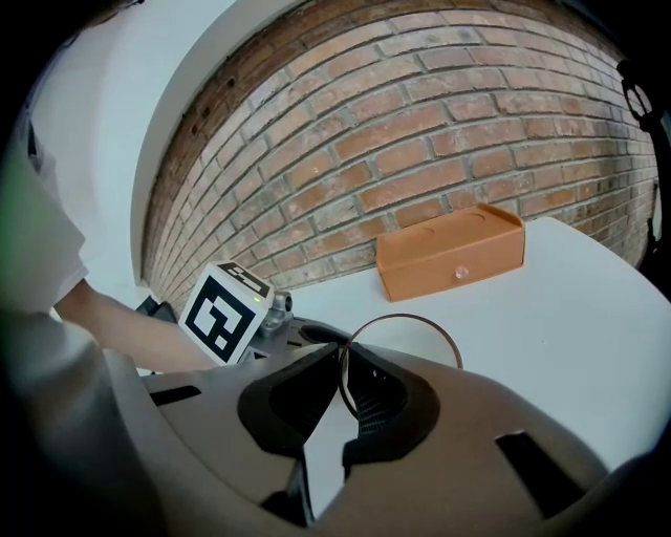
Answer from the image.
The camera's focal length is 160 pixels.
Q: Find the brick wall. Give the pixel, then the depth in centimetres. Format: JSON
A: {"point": [419, 136], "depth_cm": 23.6}
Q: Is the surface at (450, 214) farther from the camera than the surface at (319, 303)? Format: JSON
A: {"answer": false}
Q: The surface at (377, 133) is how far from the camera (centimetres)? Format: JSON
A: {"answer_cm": 25.1}
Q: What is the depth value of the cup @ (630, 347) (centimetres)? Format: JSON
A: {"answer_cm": null}
